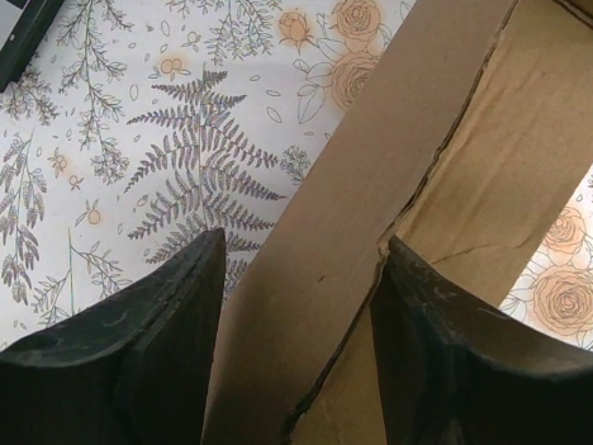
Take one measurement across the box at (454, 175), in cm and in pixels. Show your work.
True size ~ 6.0 cm
Endpoints: (352, 109), (543, 232)
Size in the image = sqrt((543 - 352)**2 + (232 - 109)**2) = 227 px
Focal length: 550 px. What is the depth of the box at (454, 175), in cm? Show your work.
Depth = focal length * true size / size in the image = 550 * 6.0 / 227 = 14.5 cm
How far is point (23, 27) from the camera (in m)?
0.34
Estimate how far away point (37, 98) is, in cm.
35.3
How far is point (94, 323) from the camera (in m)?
0.08
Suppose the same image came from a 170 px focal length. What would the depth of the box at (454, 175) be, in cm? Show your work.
Depth = focal length * true size / size in the image = 170 * 6.0 / 227 = 4.5 cm
